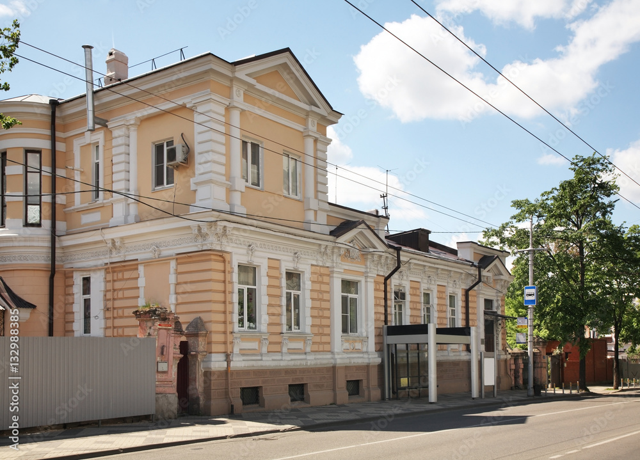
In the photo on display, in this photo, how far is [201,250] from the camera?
63.3 feet

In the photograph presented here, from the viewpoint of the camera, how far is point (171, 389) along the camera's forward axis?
57.7ft

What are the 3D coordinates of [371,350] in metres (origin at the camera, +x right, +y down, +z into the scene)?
(1.90, 4.43, 25.34)

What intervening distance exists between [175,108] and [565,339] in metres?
22.2

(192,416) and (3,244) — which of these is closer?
(192,416)

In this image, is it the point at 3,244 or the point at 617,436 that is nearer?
the point at 617,436

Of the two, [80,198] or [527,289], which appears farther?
[527,289]

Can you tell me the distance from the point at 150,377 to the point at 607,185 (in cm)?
2482

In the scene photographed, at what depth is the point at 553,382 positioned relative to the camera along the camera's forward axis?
115 ft

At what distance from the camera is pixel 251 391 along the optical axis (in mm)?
20281

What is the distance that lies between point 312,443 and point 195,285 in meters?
7.17

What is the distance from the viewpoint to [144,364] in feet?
56.2

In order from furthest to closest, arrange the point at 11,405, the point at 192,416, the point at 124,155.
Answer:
the point at 124,155
the point at 192,416
the point at 11,405

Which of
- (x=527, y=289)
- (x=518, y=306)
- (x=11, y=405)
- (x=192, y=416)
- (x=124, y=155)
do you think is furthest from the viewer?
(x=518, y=306)

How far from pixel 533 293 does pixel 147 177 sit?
704 inches

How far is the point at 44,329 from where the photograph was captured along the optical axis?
22266 millimetres

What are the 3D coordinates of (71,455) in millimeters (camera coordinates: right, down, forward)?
(-4350, 3953, 12039)

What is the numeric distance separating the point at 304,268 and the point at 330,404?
461 cm

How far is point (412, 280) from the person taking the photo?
28.5 meters

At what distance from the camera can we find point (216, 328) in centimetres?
1903

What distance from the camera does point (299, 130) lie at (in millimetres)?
23422

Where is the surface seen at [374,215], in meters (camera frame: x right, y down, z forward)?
(2.06, -0.56, 26.16)

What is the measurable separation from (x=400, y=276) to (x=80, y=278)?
12160mm
